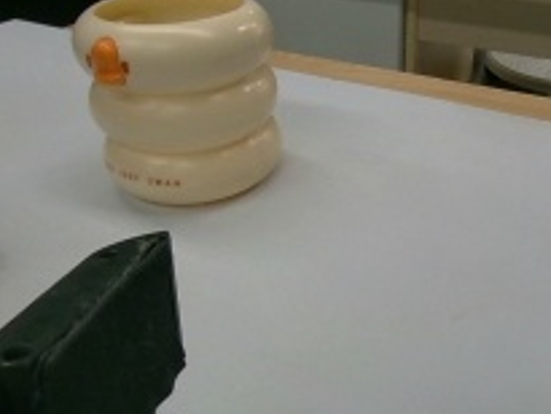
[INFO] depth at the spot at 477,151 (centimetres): 36.5
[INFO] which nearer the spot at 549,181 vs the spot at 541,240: spot at 541,240
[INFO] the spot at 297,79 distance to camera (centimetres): 49.4
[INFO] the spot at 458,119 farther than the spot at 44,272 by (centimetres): 11.0
